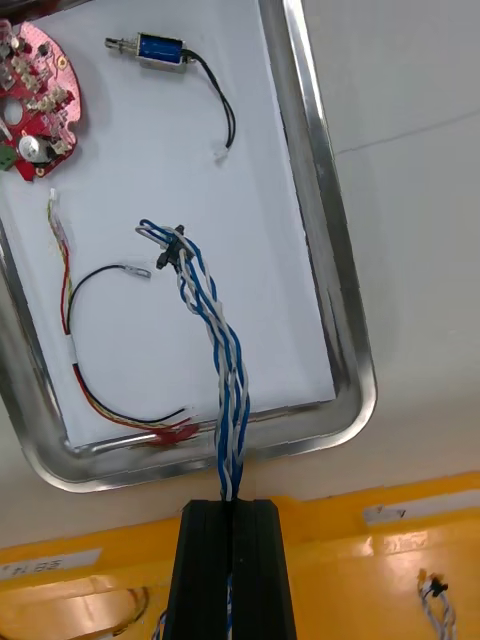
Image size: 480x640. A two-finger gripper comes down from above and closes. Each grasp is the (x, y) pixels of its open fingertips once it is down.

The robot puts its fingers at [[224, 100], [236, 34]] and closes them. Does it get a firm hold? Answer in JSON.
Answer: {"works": false, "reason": "misses"}

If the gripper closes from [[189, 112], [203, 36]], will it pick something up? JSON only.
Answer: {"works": false, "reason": "slips"}

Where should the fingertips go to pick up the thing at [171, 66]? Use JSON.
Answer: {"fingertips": [[147, 85], [157, 23]]}

